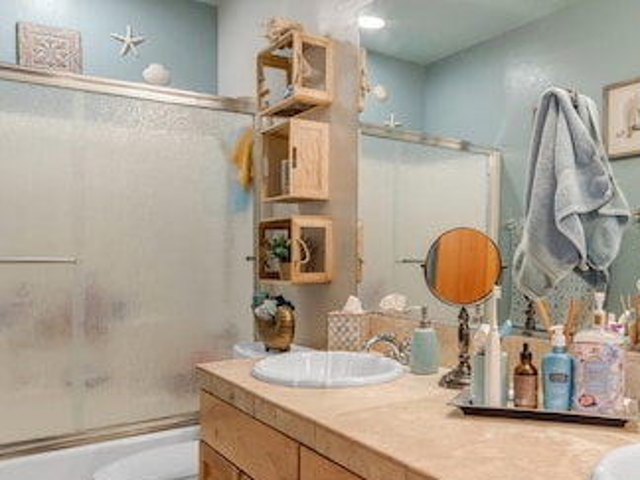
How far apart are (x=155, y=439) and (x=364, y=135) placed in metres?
1.51

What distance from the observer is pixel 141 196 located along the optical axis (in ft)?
8.64

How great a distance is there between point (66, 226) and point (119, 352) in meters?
0.54

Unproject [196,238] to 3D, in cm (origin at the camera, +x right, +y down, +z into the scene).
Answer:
(-52, 0, 272)

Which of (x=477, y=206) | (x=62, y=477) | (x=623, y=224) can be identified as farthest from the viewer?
(x=62, y=477)

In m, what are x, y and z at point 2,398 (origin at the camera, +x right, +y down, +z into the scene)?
(-1.13, 0.59, 2.40)

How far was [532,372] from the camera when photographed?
3.48ft

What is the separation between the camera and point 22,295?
245 cm

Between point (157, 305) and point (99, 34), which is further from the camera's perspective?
point (99, 34)

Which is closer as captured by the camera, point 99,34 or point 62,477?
point 62,477

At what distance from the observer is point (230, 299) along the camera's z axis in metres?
2.78

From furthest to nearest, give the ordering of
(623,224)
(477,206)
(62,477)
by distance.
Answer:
(62,477), (477,206), (623,224)

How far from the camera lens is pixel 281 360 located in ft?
5.59

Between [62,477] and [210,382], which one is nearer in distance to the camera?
[210,382]

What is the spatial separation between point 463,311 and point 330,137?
3.27 ft

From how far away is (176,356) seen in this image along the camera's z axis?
8.76 ft

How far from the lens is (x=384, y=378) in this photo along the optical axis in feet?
4.59

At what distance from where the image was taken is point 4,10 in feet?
9.93

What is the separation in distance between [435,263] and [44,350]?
1617 millimetres

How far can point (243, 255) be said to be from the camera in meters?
2.82

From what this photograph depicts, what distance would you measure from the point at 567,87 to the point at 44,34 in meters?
2.62

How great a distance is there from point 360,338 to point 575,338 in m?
0.92

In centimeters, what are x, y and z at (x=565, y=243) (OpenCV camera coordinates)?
(55, 1, 122)
